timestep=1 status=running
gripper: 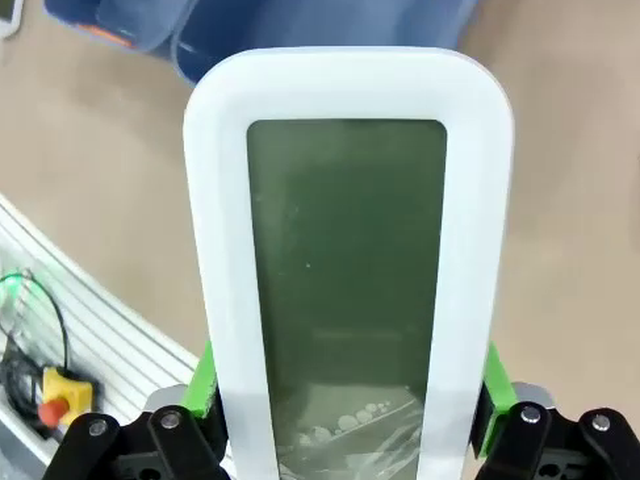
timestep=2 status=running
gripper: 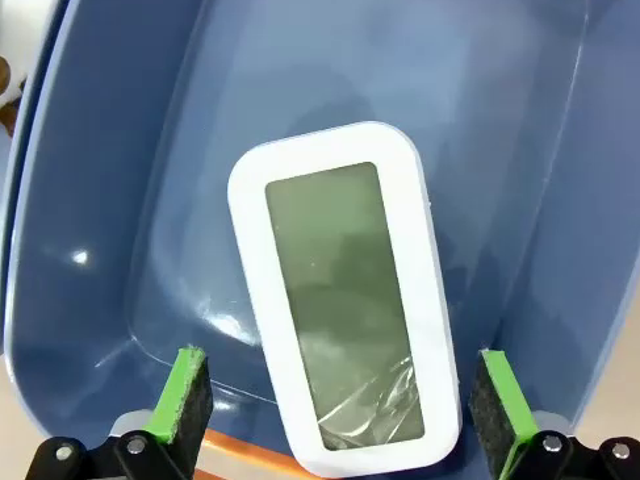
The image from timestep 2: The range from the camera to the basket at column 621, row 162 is 0.141 m.
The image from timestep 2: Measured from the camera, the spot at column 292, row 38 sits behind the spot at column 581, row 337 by 0.065 m.
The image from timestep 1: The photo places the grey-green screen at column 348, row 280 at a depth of 0.098 m.
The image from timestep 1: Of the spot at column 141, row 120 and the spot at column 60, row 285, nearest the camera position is the spot at column 141, row 120.
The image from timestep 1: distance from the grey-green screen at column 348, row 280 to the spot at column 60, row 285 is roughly 0.735 m
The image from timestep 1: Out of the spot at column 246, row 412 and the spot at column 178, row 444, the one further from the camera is the spot at column 246, row 412.
